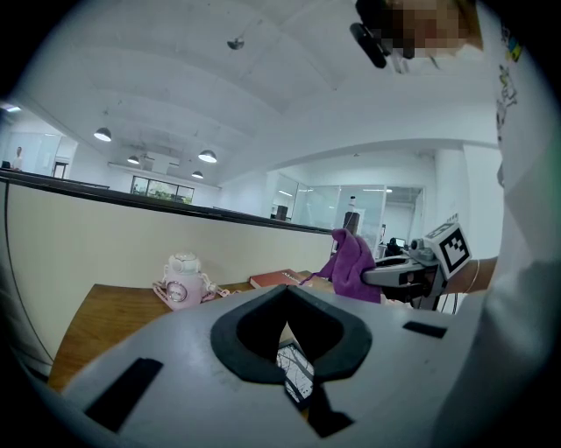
### Find the depth of the spot at <314, 300>. I need it in centimeters. Answer in JSON.
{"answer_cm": 8}

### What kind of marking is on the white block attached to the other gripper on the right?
It has a black and white square marker, like a fiducial tag.

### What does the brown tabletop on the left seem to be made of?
Wood or a wood-look material

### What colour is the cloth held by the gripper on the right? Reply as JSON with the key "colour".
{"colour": "purple"}

